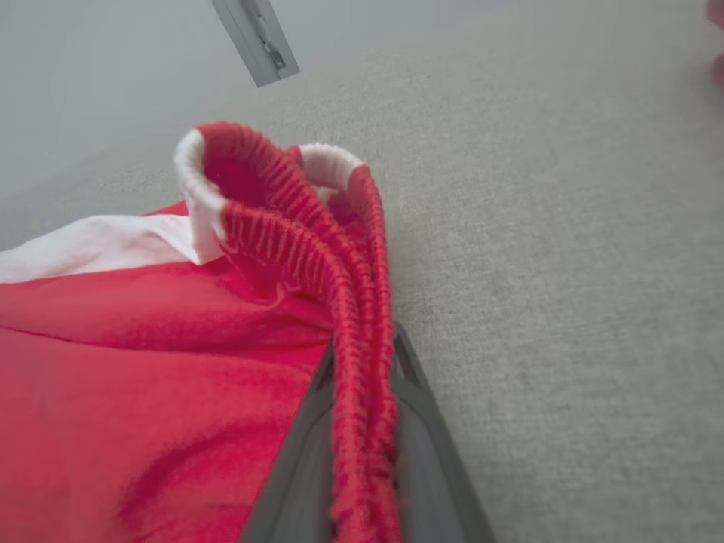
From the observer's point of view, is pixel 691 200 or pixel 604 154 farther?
pixel 604 154

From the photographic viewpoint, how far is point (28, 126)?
625 millimetres

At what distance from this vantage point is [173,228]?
0.141 m

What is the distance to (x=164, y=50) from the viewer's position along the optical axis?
0.520 metres

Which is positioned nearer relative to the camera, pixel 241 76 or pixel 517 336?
pixel 517 336

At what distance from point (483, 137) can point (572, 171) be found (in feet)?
0.137

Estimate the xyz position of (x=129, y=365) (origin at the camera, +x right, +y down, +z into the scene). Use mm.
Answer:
(-73, 30, 114)

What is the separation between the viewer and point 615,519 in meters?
0.070

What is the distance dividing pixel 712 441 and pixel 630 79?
14.3cm

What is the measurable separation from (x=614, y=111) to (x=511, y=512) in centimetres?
14.3

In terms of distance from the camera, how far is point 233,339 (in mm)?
112

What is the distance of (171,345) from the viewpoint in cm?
11.6

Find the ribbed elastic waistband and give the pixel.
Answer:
[305, 248]

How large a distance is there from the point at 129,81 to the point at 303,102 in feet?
1.593

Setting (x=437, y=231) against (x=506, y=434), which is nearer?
(x=506, y=434)

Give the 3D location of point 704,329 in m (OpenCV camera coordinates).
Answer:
(0.079, 0.014, 0.083)

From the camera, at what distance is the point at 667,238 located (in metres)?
0.099

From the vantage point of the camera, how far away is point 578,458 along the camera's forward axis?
0.078 metres
